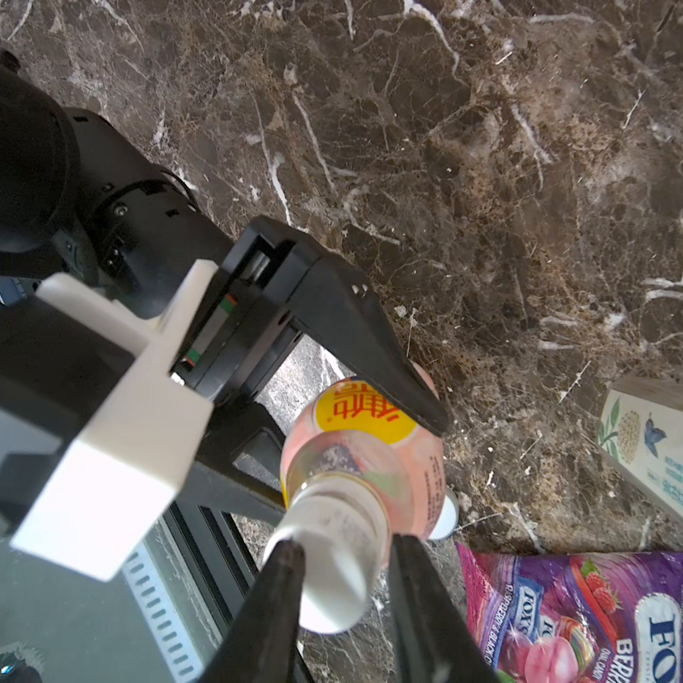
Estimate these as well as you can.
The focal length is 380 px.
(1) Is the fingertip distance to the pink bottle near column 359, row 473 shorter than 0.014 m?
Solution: no
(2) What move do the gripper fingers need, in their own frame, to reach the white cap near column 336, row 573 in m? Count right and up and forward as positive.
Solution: (-0.003, -0.004, -0.001)
